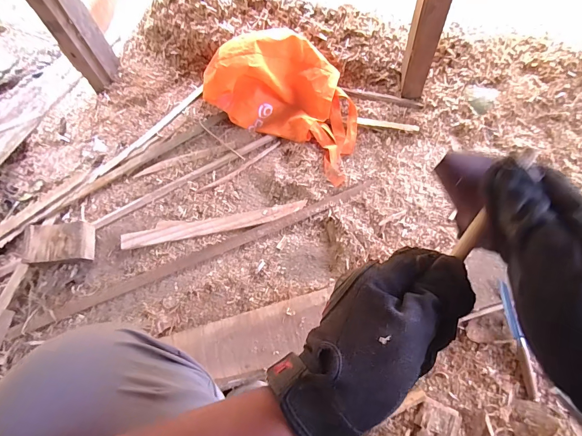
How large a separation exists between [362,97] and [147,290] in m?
0.700

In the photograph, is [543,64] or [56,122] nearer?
[543,64]

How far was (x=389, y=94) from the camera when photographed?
908 millimetres

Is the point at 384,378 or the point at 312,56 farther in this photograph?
the point at 312,56

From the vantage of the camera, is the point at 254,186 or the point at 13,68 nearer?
the point at 254,186

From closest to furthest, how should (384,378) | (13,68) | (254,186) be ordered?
(384,378) < (254,186) < (13,68)

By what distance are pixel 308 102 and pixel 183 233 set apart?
0.464 metres

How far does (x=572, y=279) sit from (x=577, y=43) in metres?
0.987

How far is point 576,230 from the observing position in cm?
18.3

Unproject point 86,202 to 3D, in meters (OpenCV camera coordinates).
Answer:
(-0.488, -0.038, 0.892)

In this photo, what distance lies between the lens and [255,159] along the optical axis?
0.906m

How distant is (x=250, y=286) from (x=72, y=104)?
2.523 feet

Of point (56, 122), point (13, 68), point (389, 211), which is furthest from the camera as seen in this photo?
point (13, 68)

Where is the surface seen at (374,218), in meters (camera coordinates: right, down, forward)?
(0.195, 0.001, 0.793)

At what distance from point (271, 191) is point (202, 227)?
0.184 m

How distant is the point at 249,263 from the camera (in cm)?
78.3

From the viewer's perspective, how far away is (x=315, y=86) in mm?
868

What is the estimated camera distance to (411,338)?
0.638ft

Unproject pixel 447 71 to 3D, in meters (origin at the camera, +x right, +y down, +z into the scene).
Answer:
(0.413, -0.386, 0.880)

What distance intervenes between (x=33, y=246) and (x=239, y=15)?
2.403ft

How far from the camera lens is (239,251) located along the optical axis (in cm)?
80.2

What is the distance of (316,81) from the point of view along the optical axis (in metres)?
0.868

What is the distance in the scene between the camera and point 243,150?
36.06 inches
